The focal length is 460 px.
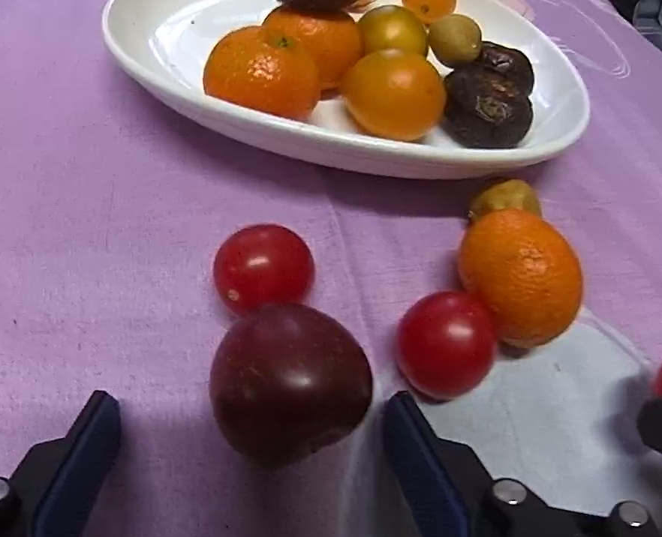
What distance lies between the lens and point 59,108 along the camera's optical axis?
0.585ft

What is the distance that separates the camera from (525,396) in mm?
138

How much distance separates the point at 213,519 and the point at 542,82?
265mm

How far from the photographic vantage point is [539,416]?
13.5 centimetres

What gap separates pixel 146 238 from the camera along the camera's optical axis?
0.15 meters

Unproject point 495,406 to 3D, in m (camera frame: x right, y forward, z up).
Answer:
(0.053, 0.134, -0.042)

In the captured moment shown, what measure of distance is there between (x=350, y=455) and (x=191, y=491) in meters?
0.04

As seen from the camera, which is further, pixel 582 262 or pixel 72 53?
pixel 72 53

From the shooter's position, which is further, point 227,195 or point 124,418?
point 227,195

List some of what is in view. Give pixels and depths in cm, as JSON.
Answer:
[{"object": "white oval plate", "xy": [543, 151], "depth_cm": 15.4}, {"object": "dark plum", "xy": [291, 383], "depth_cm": 9.4}]

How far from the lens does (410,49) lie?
19.3 centimetres

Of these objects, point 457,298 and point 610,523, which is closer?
point 610,523

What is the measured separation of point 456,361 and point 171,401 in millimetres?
77

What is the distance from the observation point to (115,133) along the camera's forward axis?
0.569ft

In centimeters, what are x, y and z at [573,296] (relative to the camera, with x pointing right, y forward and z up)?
(7.2, 12.3, -0.8)

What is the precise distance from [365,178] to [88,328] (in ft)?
0.38

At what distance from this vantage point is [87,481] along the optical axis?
8.1 centimetres

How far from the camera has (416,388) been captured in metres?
0.13
